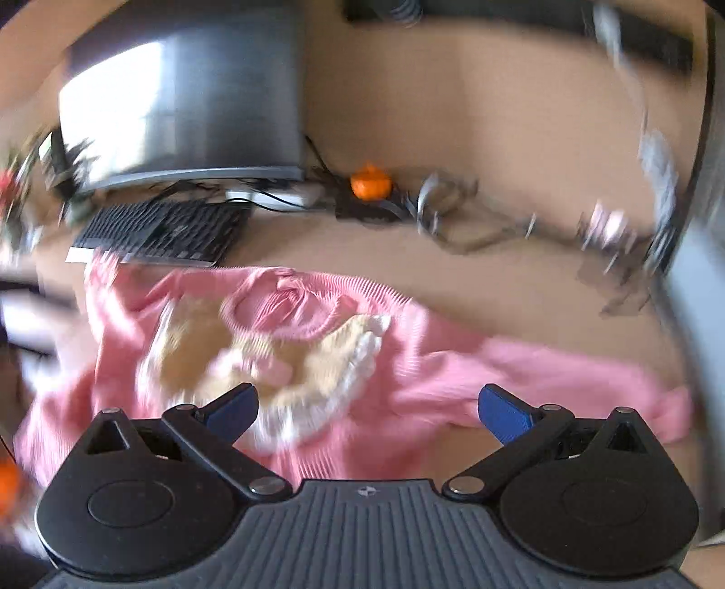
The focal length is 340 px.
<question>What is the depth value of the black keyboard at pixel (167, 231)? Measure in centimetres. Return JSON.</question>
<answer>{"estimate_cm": 46.1}</answer>
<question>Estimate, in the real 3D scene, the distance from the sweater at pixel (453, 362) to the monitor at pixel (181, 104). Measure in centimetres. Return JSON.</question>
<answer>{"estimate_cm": 54.9}</answer>
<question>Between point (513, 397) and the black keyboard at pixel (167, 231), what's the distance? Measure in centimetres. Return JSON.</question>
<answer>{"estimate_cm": 53.3}</answer>
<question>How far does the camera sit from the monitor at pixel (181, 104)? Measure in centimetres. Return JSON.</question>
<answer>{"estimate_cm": 41.5}</answer>
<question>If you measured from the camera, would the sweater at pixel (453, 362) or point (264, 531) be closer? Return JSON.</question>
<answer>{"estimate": "point (264, 531)"}</answer>
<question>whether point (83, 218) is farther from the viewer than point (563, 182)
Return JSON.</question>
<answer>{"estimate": true}</answer>
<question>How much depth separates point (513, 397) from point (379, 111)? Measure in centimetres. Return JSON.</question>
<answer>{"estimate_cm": 33.7}</answer>
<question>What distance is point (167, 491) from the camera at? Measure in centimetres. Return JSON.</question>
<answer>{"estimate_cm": 4.8}</answer>
